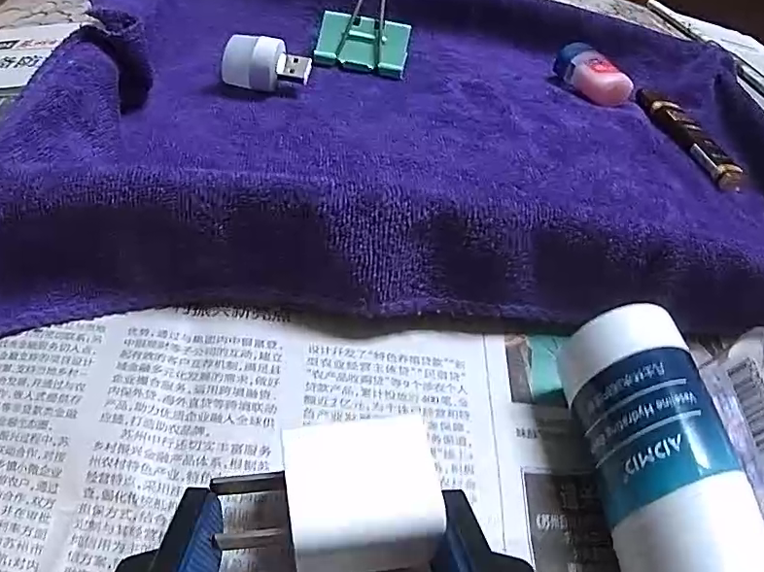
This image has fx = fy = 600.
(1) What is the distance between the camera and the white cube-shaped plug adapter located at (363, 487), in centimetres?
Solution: ~10.5 centimetres.
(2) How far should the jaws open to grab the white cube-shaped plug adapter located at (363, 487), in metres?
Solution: ~0.028 metres.
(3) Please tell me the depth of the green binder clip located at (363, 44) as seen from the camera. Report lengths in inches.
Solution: ~9.7 inches.
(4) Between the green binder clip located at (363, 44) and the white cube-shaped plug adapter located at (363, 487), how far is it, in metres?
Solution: ~0.218 metres.
